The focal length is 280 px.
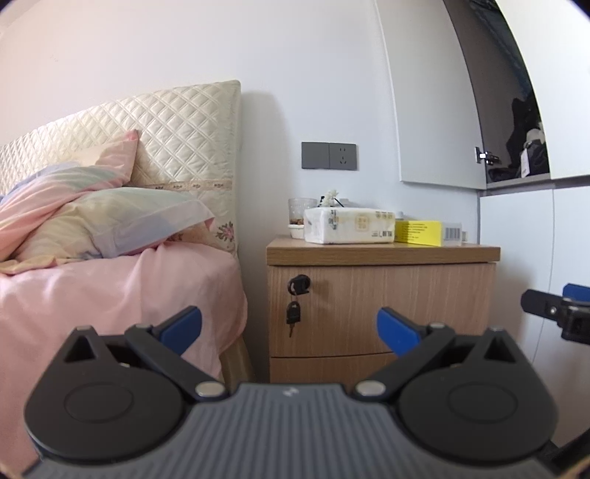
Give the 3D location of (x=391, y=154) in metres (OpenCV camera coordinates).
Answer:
(0.307, -0.281, 0.780)

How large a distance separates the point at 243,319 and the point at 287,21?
97.6 centimetres

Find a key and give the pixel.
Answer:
(294, 313)

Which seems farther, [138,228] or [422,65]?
[422,65]

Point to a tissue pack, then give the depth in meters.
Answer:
(349,225), 0.404 meters

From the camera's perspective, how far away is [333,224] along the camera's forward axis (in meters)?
0.396

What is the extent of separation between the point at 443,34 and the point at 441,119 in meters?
0.426

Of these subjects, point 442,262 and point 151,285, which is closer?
point 151,285

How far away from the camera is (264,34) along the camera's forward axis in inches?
29.04

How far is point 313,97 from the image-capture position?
764mm

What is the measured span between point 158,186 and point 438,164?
83.4cm

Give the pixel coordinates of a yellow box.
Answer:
[420, 233]

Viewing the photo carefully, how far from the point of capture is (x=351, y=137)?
2.546 ft

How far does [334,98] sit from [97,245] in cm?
76.2

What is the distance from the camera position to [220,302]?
1.489ft

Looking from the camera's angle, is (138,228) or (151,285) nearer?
(151,285)

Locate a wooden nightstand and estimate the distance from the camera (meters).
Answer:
(384, 254), 0.360 meters

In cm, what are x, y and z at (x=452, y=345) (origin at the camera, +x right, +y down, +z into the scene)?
(5.6, 3.5, 7.9)

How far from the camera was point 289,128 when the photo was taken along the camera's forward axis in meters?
0.773

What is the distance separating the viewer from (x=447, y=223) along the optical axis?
1.204ft

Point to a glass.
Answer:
(301, 214)

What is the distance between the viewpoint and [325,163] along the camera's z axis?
78.2 cm
